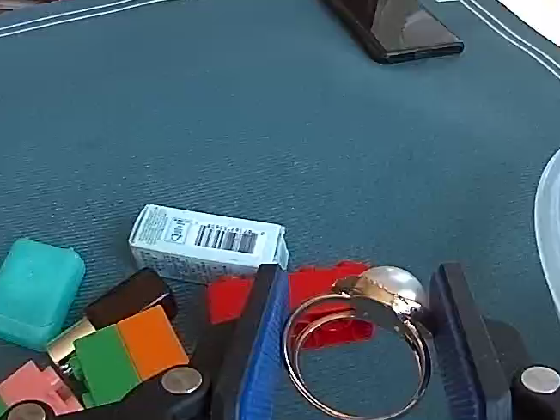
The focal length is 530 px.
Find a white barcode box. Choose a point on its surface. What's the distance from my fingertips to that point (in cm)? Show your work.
Where the fingertips would meet: pixel (353, 282), depth ≈ 13.1 cm
White barcode box: pixel (179, 244), depth ≈ 21.1 cm
Ahead = object depth − fingertip depth = 21.1 − 13.1 = 8.0 cm
Right of the fingertips ≈ -7.3 cm
Down from the fingertips ≈ 0.7 cm
Straight-line distance = √(ahead² + right² + down²) = √(8.0² + (-7.3)² + 0.7²) = 10.9 cm
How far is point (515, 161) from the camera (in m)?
0.301
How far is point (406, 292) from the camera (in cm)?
11.2
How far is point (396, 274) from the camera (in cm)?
11.6
